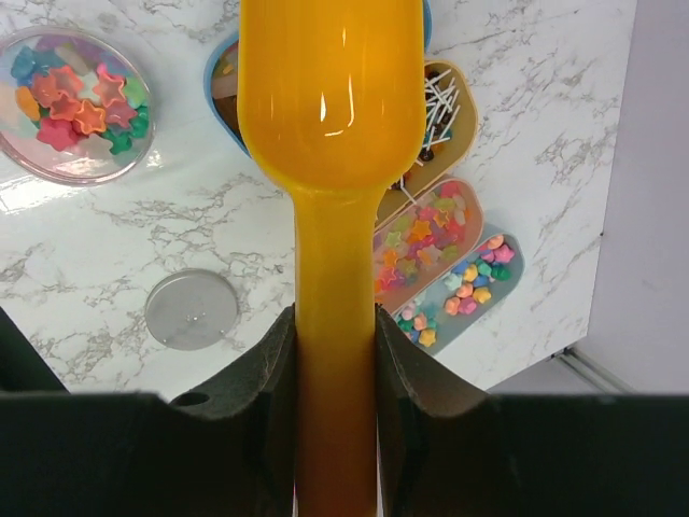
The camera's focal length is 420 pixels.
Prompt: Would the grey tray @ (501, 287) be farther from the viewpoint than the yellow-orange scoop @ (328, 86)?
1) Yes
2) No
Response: 1

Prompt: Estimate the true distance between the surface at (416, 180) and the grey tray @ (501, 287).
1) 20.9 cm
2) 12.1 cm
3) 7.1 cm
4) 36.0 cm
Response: 1

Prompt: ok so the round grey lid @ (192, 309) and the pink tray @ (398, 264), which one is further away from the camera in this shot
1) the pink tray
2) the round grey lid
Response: 1

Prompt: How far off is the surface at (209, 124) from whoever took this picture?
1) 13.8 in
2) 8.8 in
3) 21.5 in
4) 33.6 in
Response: 1

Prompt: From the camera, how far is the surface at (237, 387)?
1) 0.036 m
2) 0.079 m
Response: 2

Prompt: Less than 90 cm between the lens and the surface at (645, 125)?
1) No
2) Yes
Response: 2

